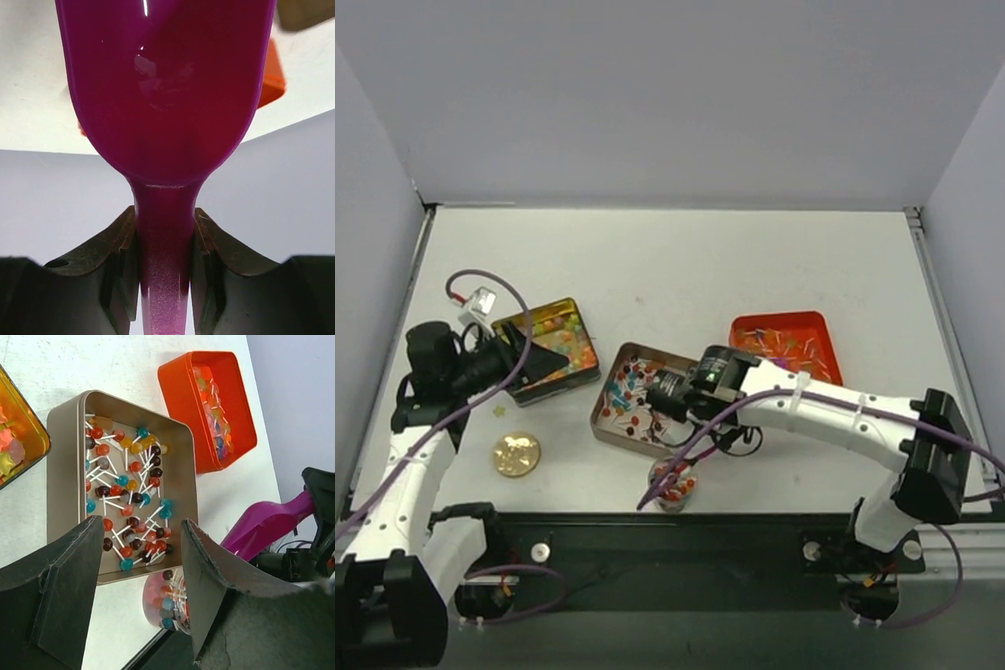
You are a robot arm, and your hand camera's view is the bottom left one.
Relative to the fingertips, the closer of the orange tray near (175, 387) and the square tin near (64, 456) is the square tin.
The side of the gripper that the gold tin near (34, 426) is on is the left.
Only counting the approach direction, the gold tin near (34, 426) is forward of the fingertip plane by 11.4cm.
